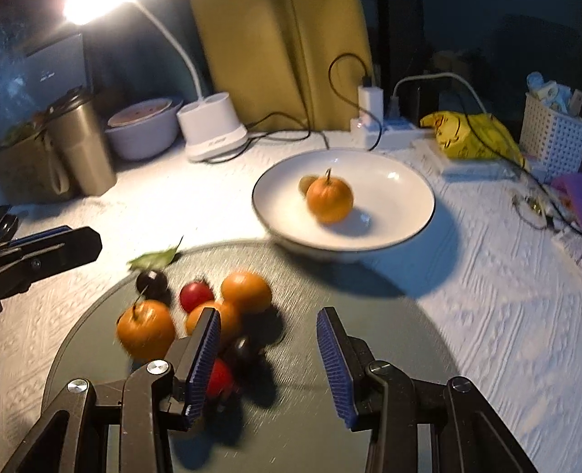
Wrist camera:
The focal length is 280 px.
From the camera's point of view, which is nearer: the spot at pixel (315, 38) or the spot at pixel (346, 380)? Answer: the spot at pixel (346, 380)
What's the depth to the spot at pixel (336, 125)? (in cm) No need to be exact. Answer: 44 centimetres
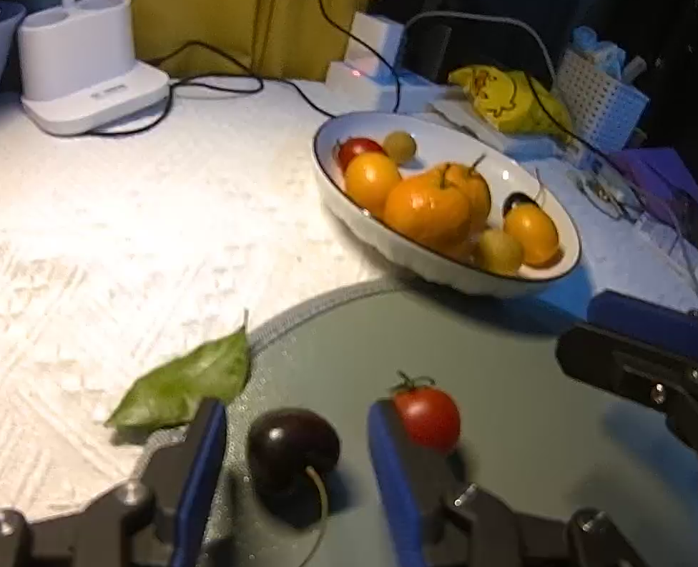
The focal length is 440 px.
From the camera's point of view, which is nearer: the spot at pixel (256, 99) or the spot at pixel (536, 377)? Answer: the spot at pixel (536, 377)
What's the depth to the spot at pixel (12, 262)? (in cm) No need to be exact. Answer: 15 centimetres
